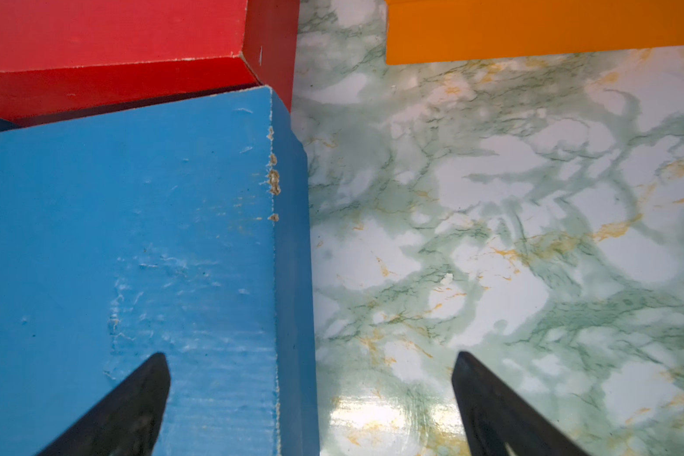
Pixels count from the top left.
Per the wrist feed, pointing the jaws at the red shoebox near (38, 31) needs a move up.
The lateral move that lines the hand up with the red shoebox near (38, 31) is 20.3cm left.
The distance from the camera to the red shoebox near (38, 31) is 22.1cm.
